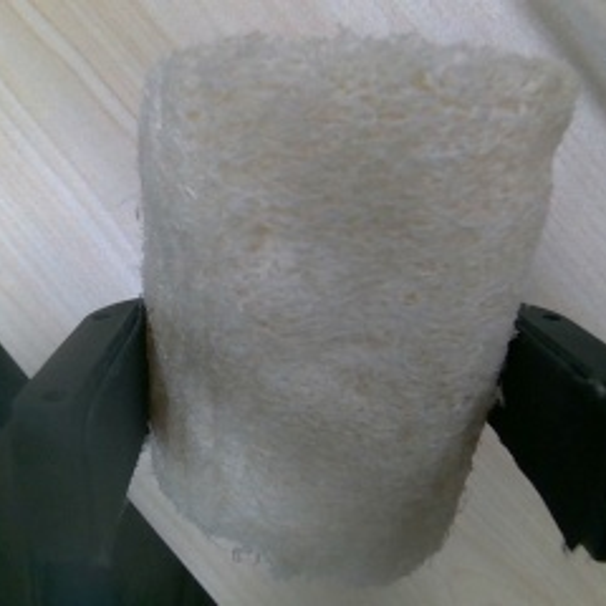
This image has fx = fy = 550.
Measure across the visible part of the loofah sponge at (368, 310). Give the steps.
True span ≈ 5.3 cm
Opposite edges: (147, 310), (516, 310)
Span in pixels = 516 − 147 = 369 px
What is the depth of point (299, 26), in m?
0.134
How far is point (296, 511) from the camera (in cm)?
8.3
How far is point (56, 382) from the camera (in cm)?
7.2
